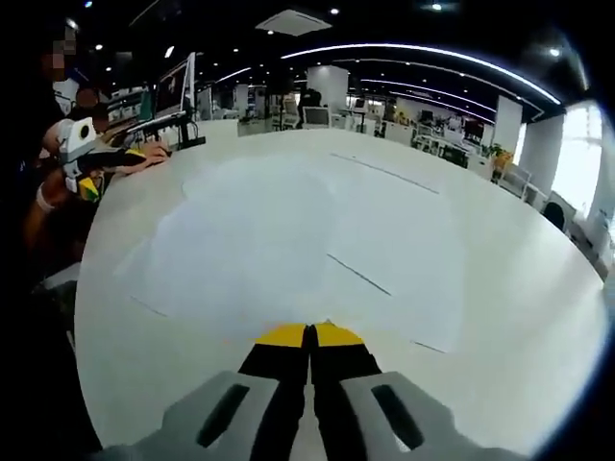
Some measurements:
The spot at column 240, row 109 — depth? Roughly 395.1 cm.
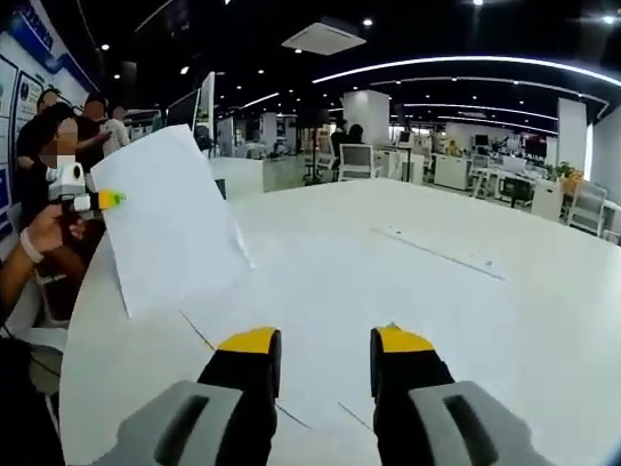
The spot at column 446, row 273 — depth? Roughly 32.1 cm.
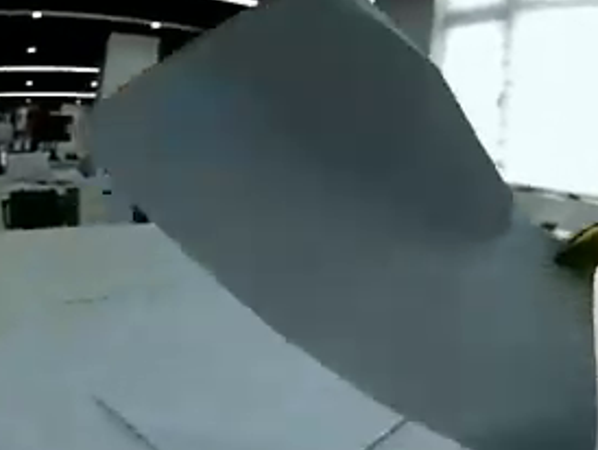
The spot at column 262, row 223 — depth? Roughly 17.7 cm.
